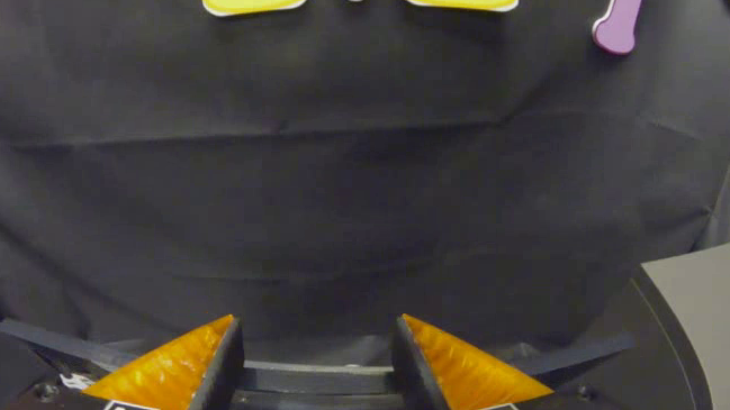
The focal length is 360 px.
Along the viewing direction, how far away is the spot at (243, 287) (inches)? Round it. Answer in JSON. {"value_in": 24}
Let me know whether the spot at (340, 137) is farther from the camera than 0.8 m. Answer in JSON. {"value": false}
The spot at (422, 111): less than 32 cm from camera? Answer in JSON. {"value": false}
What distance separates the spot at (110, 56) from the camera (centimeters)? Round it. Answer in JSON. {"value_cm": 32}
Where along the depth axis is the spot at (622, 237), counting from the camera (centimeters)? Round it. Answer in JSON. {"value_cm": 64}
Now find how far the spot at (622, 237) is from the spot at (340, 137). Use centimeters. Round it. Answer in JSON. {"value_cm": 66}
